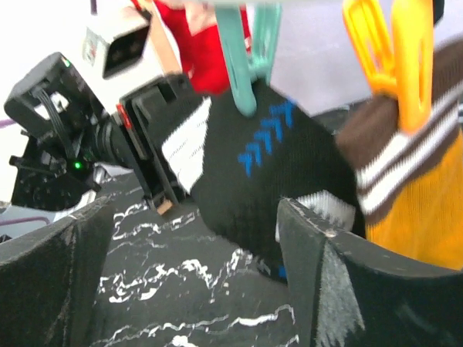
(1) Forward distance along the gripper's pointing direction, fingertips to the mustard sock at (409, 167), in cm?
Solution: Around 1.3 centimeters.
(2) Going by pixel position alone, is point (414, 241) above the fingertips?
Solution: No.
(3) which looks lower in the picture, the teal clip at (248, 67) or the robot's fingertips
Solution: The robot's fingertips.
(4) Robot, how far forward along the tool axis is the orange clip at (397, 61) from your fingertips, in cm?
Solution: Around 2.7 centimeters.
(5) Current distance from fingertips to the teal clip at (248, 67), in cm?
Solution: Around 7.4 centimeters.
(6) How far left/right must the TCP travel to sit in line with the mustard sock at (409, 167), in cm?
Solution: Right by 9.9 centimeters.
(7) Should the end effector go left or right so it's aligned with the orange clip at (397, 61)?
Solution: Right.
